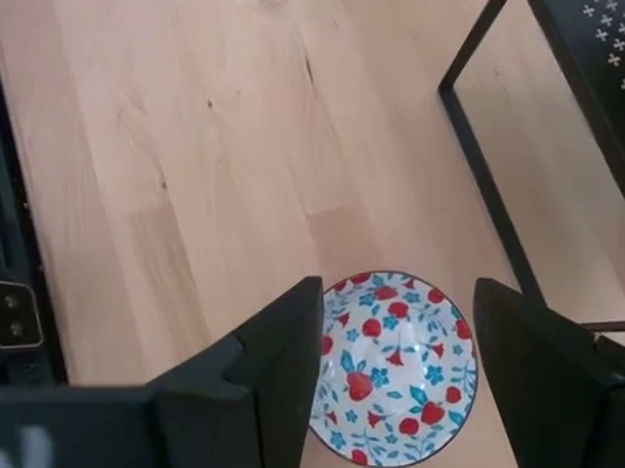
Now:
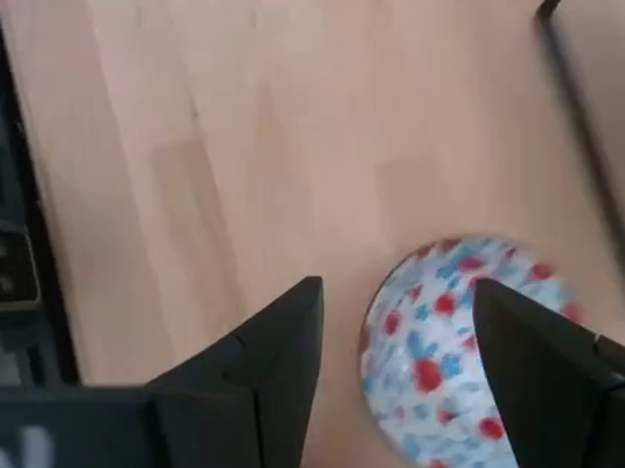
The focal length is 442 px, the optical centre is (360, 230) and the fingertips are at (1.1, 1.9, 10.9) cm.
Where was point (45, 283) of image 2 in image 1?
[46, 330]
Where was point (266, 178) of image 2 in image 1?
[223, 233]
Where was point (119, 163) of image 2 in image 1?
[105, 229]
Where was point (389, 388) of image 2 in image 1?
[324, 397]
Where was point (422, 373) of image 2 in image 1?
[354, 384]
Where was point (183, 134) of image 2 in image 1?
[155, 203]
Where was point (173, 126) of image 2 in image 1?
[147, 197]
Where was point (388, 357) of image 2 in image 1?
[323, 372]
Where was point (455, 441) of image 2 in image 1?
[378, 437]
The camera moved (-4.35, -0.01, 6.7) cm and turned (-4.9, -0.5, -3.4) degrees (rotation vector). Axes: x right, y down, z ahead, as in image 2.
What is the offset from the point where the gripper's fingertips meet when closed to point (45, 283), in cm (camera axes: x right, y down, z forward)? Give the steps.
Match in image 1: (46, 330)
Lens distortion: small, but there's too little parallax to triangulate reliably
Depth ~ 24.2 cm
Right of the camera ~ -17.4 cm
Down from the camera ~ 2.9 cm
Offset = (right, down, depth) - fingertips = (-17.4, 2.9, 24.2) - (1.1, 1.9, 10.9) = (-18.5, 1.0, 13.3) cm
Would closing now pinch that exact spot? no
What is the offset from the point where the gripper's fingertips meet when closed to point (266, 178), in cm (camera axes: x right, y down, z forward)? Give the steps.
Match in image 1: (223, 233)
Lens distortion: small
With the camera's turn undone = (223, 233) rotated by (4.9, 0.5, 3.4) degrees = (228, 187)
Parallax in x = 228 - 266 = -38 px
Pixels from centre = 228 - 360 = -132 px
Depth = (focal length * move right - pixels from centre * move ahead) / parallax = (442 * (-4.35) - (-132) * 6.7) / (-38) = (-1922.7 - (-884.4)) / (-38) = -1038.3 / (-38) = 27.3 cm
Right of the camera = (x - centre x) * depth / focal length = (266 - 360) * 27.3 / 442 = -5.8 cm
Down from the camera = (y - centre y) * depth / focal length = (178 - 230) * 27.3 / 442 = -3.2 cm
Offset = (right, down, depth) - fingertips = (-5.8, -3.2, 27.3) - (1.1, 1.9, 10.9) = (-6.9, -5.1, 16.4) cm
Would closing now pinch that exact spot? no
